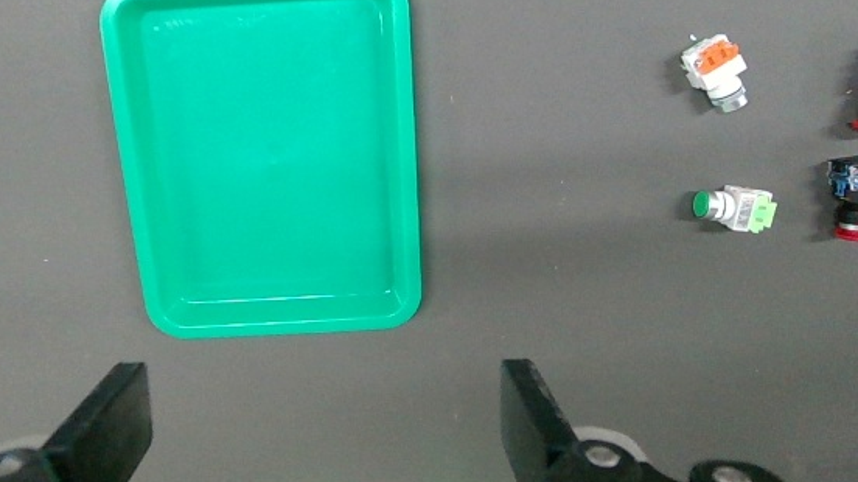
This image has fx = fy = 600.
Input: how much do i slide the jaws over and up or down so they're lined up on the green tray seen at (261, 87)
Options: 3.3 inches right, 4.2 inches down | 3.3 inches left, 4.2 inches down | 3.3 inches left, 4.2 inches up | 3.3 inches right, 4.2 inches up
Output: 3.3 inches left, 4.2 inches up
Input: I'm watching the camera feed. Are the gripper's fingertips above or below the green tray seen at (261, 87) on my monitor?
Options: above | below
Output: below
